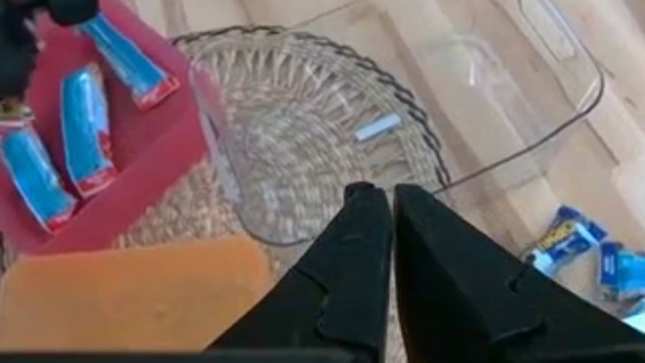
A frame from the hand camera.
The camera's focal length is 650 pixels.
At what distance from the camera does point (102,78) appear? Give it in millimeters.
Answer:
595 mm
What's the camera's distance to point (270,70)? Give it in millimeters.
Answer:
575 mm
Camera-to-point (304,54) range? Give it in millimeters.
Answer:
575 mm
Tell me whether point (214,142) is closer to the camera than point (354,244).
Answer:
no
